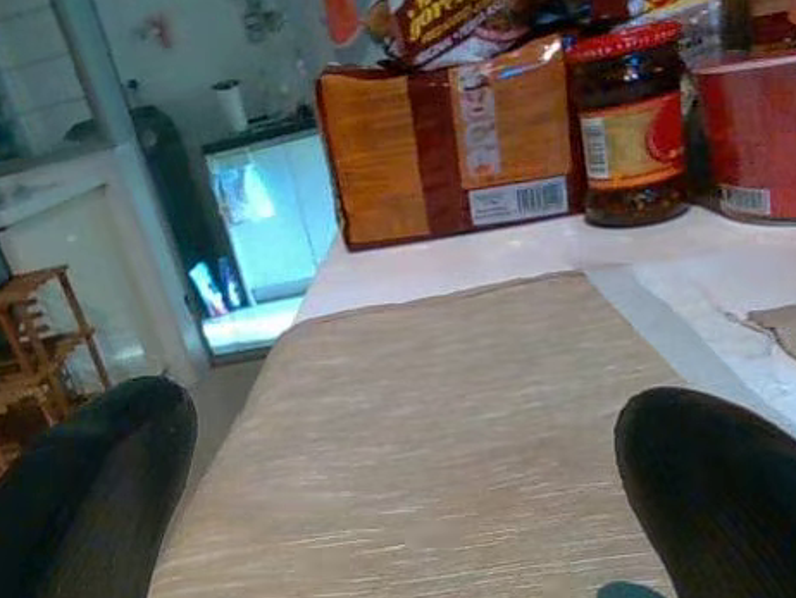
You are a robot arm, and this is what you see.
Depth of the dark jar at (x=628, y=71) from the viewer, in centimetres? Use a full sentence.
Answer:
In camera coordinates, the dark jar at (x=628, y=71) has a depth of 38.7 centimetres.
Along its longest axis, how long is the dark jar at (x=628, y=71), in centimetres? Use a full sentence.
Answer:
Lengthwise, the dark jar at (x=628, y=71) comes in at around 10.8 centimetres.
